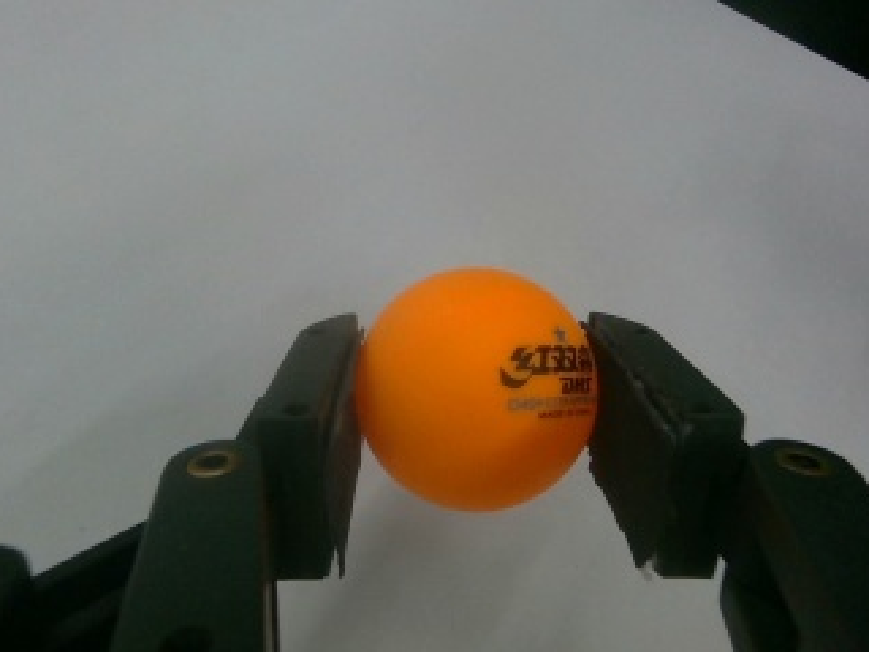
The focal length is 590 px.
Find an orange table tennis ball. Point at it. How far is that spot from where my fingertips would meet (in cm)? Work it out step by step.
Where the fingertips would meet: pixel (466, 365), depth ≈ 11.4 cm
Orange table tennis ball: pixel (476, 387), depth ≈ 7.0 cm
Forward = object depth - fingertip depth = 7.0 - 11.4 = -4.4 cm
Right of the fingertips ≈ -0.2 cm
Down from the fingertips ≈ 0.0 cm
Distance = √(forward² + right² + down²) = √((-4.4)² + (-0.2)² + 0.0²) = 4.4 cm
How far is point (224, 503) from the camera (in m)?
0.060
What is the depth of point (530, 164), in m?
0.234
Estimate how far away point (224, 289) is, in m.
0.171
